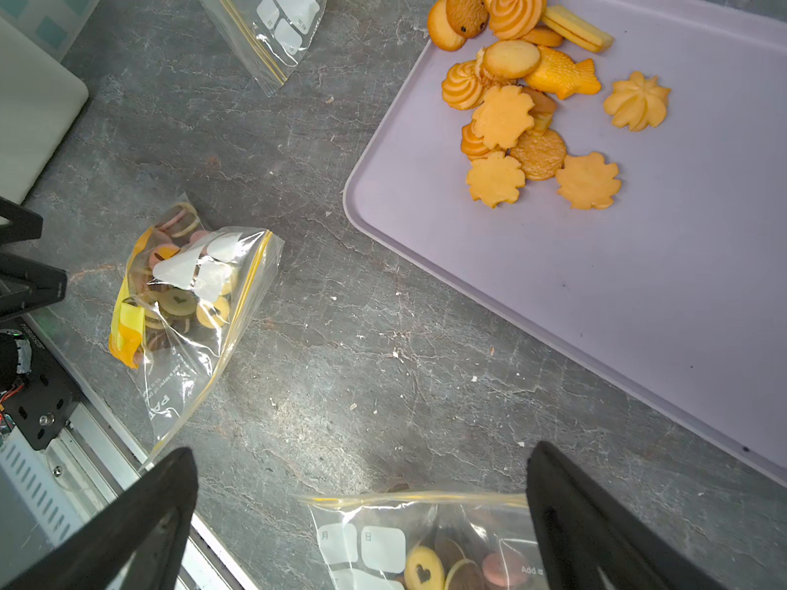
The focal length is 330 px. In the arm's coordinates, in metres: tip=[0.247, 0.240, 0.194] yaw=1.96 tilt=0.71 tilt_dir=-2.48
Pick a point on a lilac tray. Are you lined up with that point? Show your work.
Lilac tray: at (681, 289)
Going straight down, the gripper lands at: (408, 403)
Offset right in the image ≈ 0.198 m
Offset up in the image ≈ 0.079 m
Image right, in the arm's axes = (cos(yaw), sin(yaw)) = (cos(1.96), sin(1.96)) = (-0.379, 0.925)
Image up, in the arm's axes = (-sin(yaw), cos(yaw)) = (-0.925, -0.379)
Move = offset right × image right + offset up × image up = 0.198 × (-0.379, 0.925) + 0.079 × (-0.925, -0.379) = (-0.148, 0.153) m
New position = tip + move = (0.247, 0.240) + (-0.148, 0.153) = (0.099, 0.393) m
Length of the move = √((-0.148)² + 0.153²) = 0.213 m
Lined up (within 0.02 m)? 0.213 ≥ 0.02, so no
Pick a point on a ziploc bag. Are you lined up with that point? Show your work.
Ziploc bag: at (198, 275)
Going straight down, the gripper lands at: (408, 403)
Offset right in the image ≈ -0.144 m
Offset up in the image ≈ 0.087 m
Image right, in the arm's axes = (cos(yaw), sin(yaw)) = (cos(1.96), sin(1.96)) = (-0.379, 0.925)
Image up, in the arm's axes = (-sin(yaw), cos(yaw)) = (-0.925, -0.379)
Move = offset right × image right + offset up × image up = -0.144 × (-0.379, 0.925) + 0.087 × (-0.925, -0.379) = (-0.026, -0.166) m
New position = tip + move = (0.247, 0.240) + (-0.026, -0.166) = (0.221, 0.074) m
Length of the move = √((-0.026)² + (-0.166)²) = 0.168 m
Lined up (within 0.02 m)? 0.168 ≥ 0.02, so no
